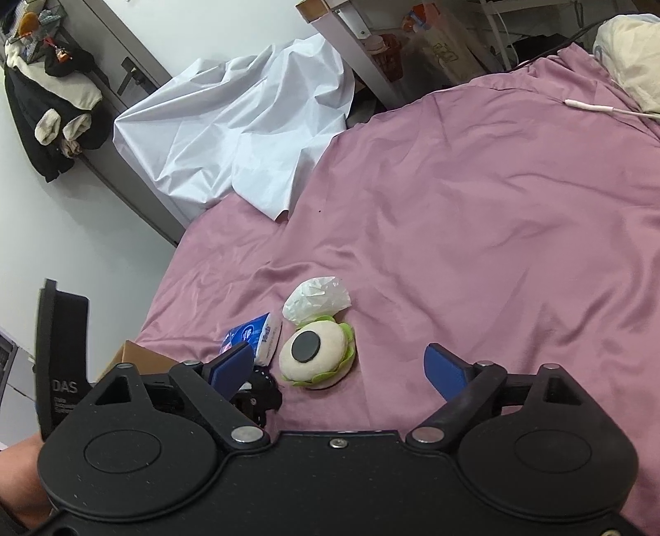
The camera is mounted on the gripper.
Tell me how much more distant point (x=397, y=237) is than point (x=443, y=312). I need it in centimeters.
6.7 cm.
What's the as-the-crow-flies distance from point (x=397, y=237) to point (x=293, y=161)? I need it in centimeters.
33.2 cm.
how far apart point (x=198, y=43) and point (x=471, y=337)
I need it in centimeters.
109.8 cm.
